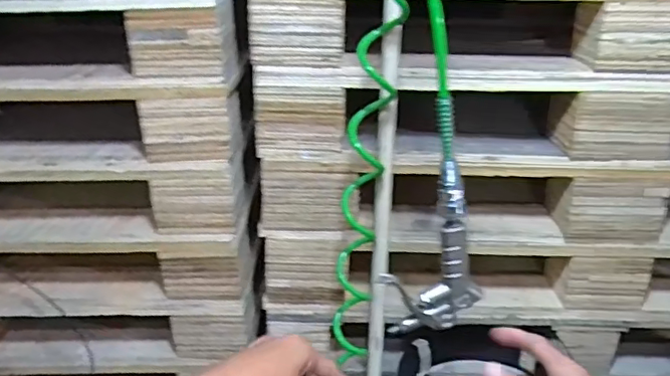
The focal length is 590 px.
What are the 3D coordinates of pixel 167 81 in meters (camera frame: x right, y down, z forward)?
(-0.226, -0.143, 0.790)

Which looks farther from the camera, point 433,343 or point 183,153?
point 433,343

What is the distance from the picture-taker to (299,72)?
2.566 ft

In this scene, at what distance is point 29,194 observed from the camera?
1.064 metres

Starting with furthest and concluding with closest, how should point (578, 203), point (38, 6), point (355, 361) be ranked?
point (355, 361), point (578, 203), point (38, 6)

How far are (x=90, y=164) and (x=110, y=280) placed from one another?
0.276m

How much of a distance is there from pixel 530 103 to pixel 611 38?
0.269 m

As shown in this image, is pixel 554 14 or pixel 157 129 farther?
pixel 554 14

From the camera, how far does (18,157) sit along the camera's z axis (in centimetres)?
87.4

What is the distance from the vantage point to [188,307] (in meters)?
0.941

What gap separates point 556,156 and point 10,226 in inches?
34.25

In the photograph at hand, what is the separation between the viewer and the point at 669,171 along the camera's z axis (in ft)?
2.641

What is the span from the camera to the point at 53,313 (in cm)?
94.1

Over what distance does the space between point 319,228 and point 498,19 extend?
1.662 ft

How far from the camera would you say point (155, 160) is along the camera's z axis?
0.847 meters

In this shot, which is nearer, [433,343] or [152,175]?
[152,175]

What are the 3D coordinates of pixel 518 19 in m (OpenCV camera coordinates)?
(0.321, -0.294, 1.019)

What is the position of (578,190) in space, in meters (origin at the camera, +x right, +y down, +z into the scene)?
(0.343, 0.004, 0.823)

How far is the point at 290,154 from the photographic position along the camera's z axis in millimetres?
815

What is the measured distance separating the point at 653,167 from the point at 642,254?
141 mm

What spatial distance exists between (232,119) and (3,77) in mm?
312

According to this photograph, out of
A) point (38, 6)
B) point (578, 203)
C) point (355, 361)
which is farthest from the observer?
point (355, 361)

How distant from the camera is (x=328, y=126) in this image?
811 millimetres
